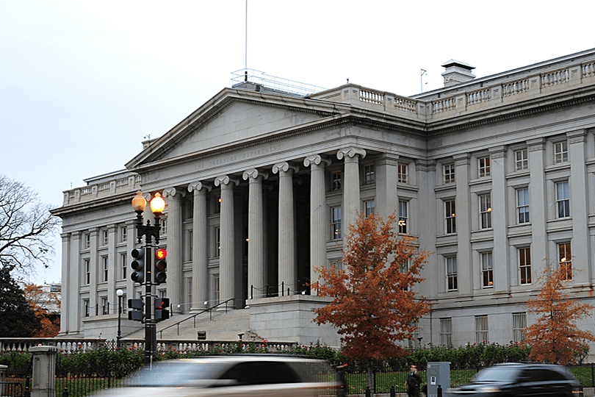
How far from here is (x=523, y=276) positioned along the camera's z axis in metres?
59.2

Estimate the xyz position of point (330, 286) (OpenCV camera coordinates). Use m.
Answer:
(1.40, 3.77, 42.06)

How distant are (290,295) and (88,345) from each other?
43.7 ft

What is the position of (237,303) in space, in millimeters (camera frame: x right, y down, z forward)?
(-4268, 7512, 69769)

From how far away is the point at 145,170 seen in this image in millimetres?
75308

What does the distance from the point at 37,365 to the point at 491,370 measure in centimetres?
1409

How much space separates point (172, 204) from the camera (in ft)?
241

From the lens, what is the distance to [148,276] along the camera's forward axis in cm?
2434

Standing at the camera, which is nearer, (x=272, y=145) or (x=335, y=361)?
(x=335, y=361)

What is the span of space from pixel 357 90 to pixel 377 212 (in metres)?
7.74

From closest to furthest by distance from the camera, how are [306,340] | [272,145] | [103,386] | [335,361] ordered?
[103,386] < [335,361] < [306,340] < [272,145]

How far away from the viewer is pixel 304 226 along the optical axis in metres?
75.1

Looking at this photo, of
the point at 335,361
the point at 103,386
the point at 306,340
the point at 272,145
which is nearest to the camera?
the point at 103,386

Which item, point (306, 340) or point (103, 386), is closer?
point (103, 386)

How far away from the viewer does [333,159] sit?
210ft

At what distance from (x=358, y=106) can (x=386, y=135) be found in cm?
274

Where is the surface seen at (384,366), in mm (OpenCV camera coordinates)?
(4115, 7934, 46083)

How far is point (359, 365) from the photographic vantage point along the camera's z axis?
4539cm

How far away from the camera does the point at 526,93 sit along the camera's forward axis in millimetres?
59782

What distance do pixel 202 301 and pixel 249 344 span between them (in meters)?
21.7

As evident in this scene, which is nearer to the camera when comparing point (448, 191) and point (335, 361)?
point (335, 361)

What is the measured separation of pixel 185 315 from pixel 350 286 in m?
30.5

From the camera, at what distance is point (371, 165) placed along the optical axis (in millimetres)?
63503
